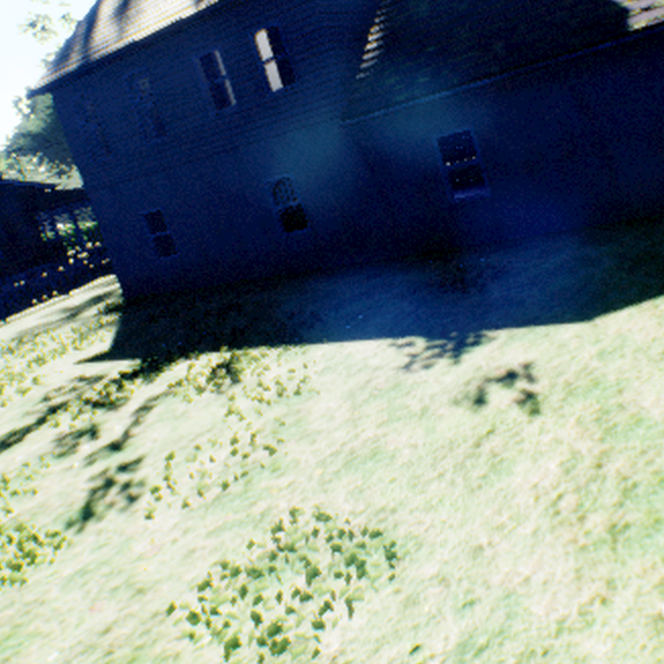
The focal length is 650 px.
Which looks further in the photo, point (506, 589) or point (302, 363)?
point (302, 363)

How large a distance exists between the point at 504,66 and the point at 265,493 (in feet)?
30.0

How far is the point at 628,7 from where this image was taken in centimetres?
1047

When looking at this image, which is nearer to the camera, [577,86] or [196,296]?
[577,86]

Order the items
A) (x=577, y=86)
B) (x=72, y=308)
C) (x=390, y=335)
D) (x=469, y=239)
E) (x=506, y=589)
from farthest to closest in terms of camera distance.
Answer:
(x=72, y=308), (x=469, y=239), (x=577, y=86), (x=390, y=335), (x=506, y=589)

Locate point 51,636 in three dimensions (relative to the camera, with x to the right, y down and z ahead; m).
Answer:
(-2.18, 2.33, 6.06)

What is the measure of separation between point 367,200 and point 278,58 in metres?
4.03

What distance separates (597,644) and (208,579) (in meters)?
3.13

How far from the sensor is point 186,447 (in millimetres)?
8761

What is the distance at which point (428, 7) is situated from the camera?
47.1ft

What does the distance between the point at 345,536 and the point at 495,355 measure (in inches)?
131

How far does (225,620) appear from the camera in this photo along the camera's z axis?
17.6 ft

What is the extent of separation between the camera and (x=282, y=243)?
17.1 m

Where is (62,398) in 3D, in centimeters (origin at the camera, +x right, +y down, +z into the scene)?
(-480, 104, 1286)

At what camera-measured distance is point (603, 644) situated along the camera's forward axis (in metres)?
3.98

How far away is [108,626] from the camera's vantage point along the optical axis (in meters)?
5.90

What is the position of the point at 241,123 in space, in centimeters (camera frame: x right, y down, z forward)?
(-230, -536, 1624)

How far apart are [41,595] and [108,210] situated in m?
15.7

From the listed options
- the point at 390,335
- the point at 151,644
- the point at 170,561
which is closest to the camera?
the point at 151,644

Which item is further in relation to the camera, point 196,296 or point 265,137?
point 196,296

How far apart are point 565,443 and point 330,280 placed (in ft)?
31.8

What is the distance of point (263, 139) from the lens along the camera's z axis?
16.1m

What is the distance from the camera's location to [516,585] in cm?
464
